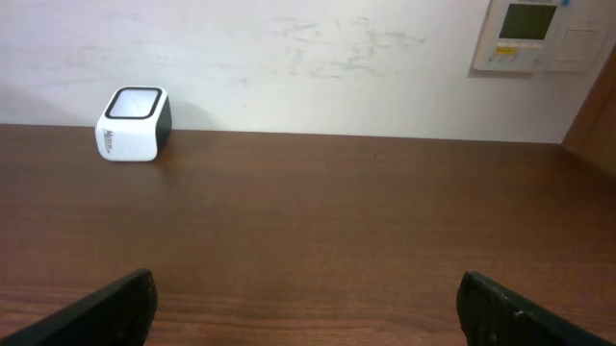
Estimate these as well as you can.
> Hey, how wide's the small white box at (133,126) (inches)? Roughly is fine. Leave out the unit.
5
